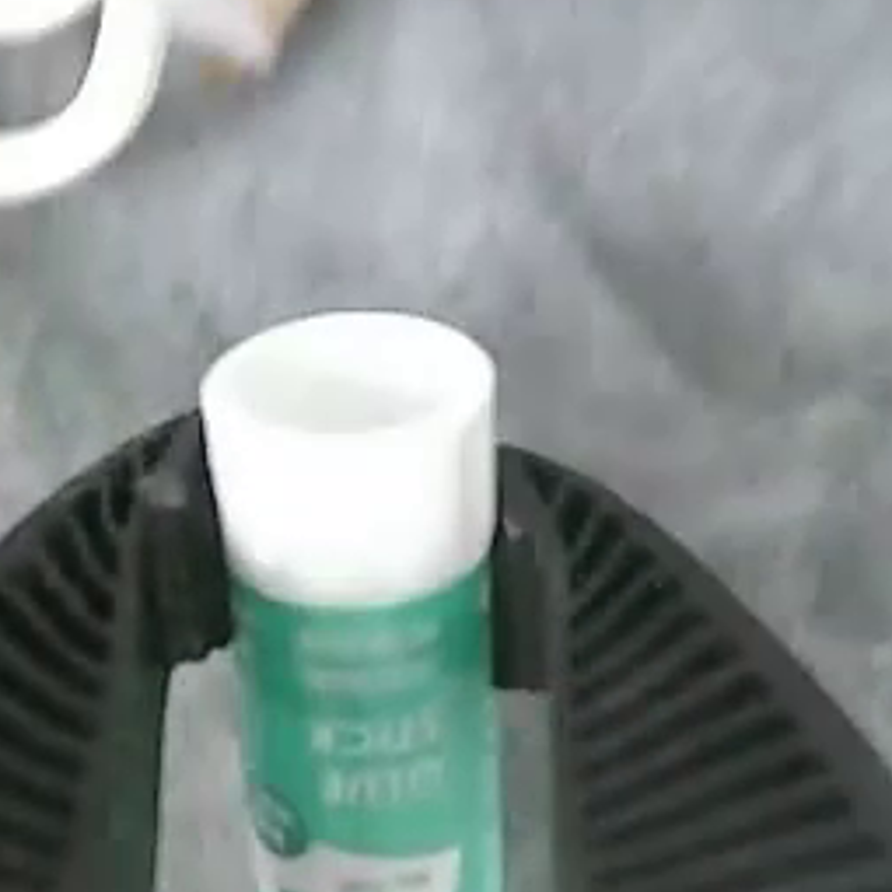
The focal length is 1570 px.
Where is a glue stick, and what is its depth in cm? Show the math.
Position in the image: (358, 729)
Edges: (243, 692), (492, 685)
Size in the image = √((492 - 243)² + (692 - 685)²) = 249 px
Physical size ≈ 1.9 cm
Depth = focal length × physical size / size in the image = 1570 × 1.9 / 249 = 12.0 cm
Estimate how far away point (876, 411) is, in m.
0.162
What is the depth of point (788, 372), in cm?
16.2
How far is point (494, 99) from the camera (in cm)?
15.9
